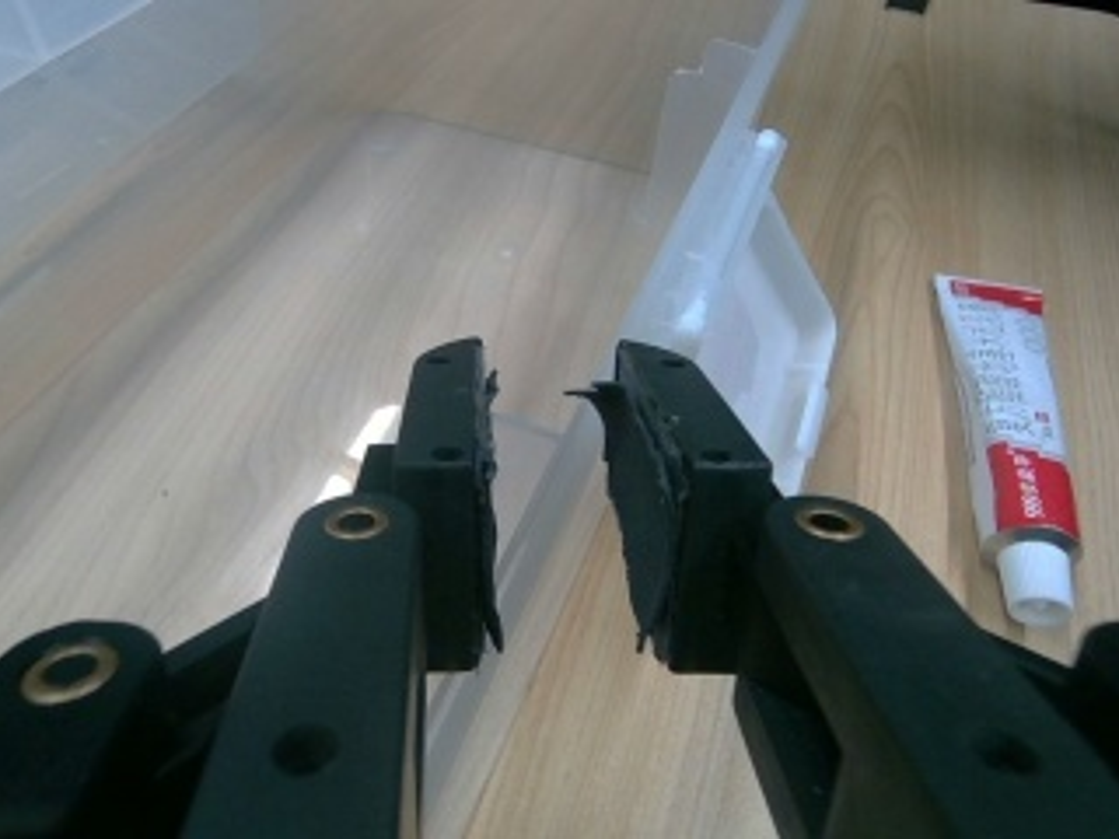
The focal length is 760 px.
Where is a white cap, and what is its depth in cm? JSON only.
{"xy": [1033, 564], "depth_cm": 18.6}
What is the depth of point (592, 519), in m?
0.214
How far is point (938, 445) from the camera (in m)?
0.230
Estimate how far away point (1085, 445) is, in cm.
23.0
